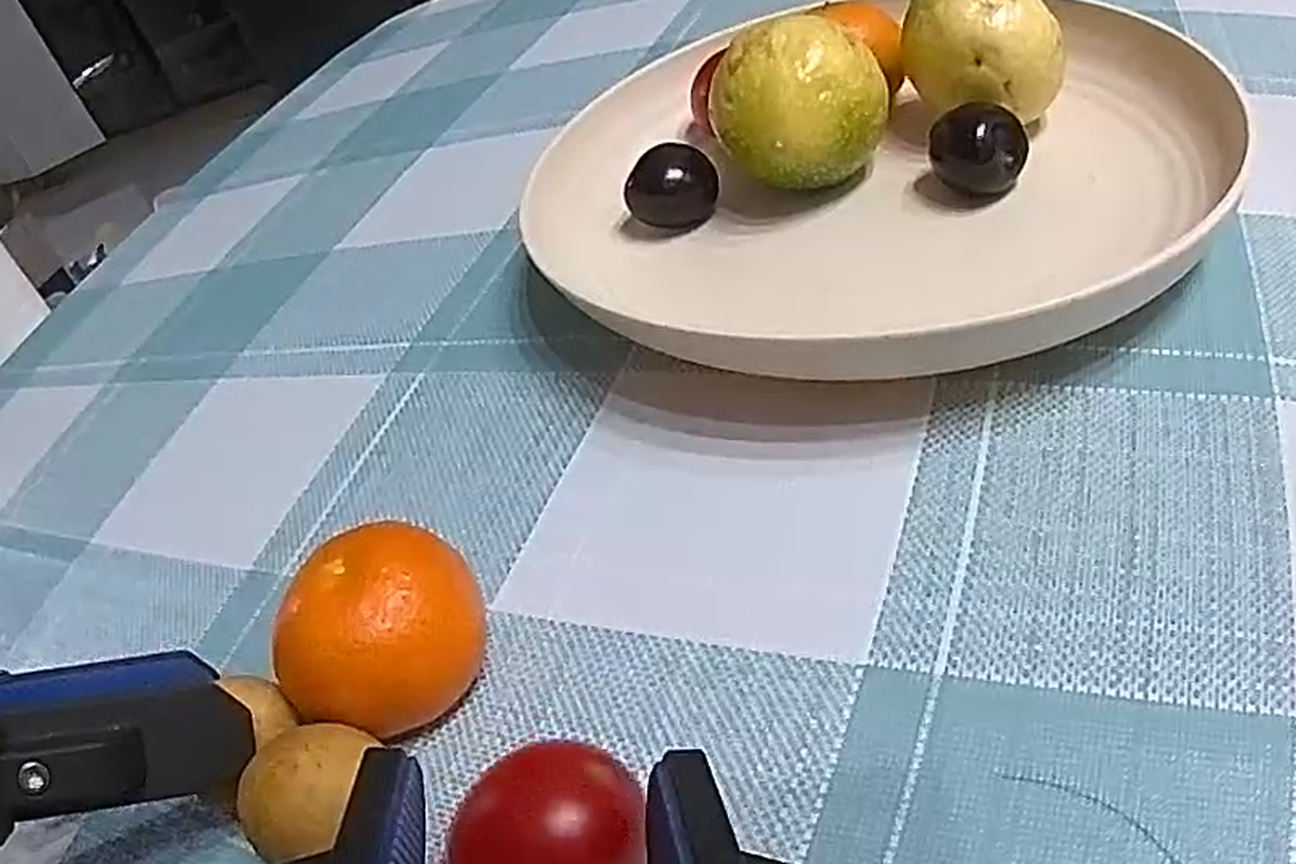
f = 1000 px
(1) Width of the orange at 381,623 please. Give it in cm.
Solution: 3.7 centimeters
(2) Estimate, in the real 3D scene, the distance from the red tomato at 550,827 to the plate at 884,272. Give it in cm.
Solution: 16.0 centimeters
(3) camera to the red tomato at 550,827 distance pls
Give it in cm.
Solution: 12.9 centimeters
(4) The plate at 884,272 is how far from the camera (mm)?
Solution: 221 millimeters
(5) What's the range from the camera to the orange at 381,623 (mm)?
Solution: 168 millimeters
